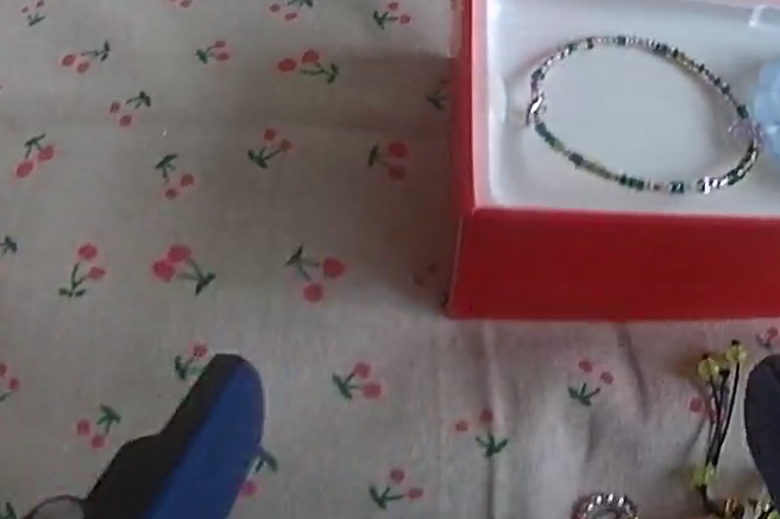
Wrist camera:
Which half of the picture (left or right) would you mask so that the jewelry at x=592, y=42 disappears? right
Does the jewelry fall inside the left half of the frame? no
